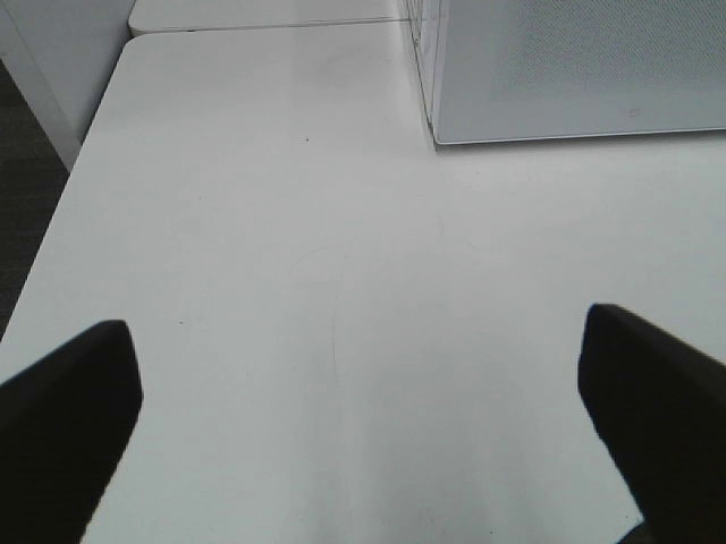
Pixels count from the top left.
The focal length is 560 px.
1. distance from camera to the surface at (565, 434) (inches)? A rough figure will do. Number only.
14
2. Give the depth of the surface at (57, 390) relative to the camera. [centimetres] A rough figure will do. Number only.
9
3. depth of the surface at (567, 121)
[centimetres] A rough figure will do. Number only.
51
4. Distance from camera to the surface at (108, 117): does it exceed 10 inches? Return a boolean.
true
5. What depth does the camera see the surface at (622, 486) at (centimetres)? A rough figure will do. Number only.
34
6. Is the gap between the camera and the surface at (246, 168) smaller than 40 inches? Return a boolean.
true
